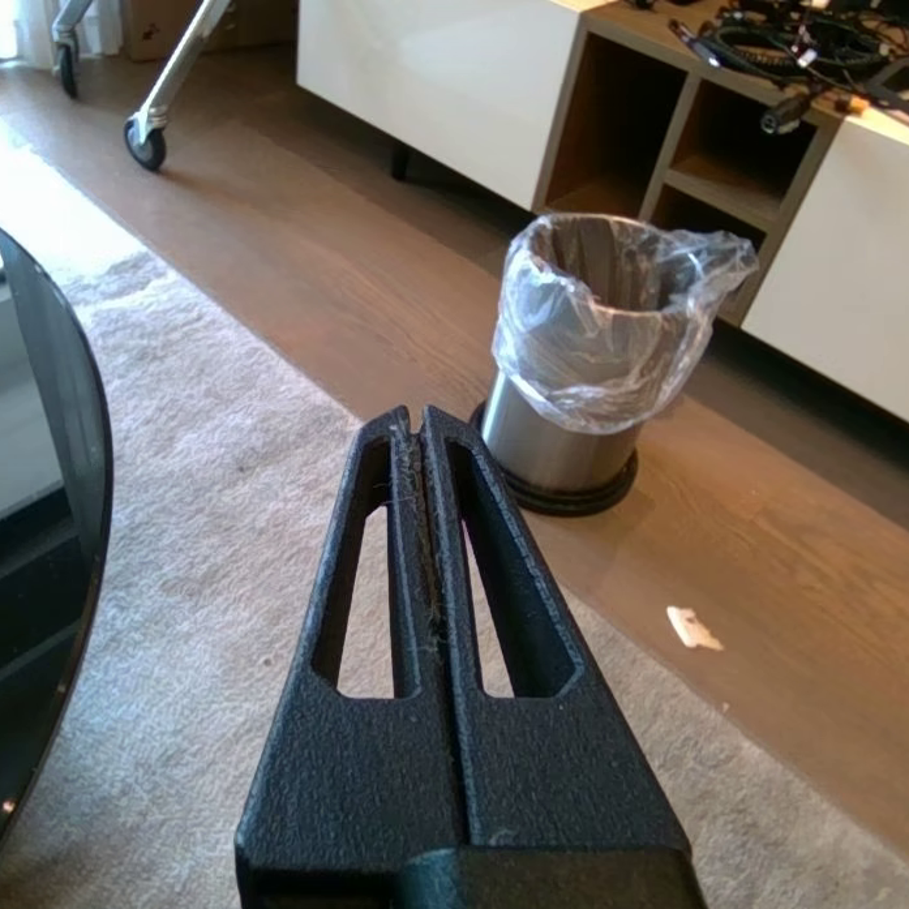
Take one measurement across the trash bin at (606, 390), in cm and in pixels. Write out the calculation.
True size ≈ 35.5 cm
Endpoints: (583, 515), (638, 222)
Apparent size = √((638 − 583)² + (515 − 222)²) = 298 px
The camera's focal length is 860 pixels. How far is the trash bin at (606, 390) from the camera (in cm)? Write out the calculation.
Distance from the camera = focal length × true size / apparent size = 860 × 35.5 / 298 = 102.4 cm
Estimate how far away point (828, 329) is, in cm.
109.4
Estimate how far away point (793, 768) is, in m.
0.87
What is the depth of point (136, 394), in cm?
118.5
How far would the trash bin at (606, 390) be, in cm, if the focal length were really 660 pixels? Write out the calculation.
Distance from the camera = focal length × true size / apparent size = 660 × 35.5 / 298 = 78.6 cm
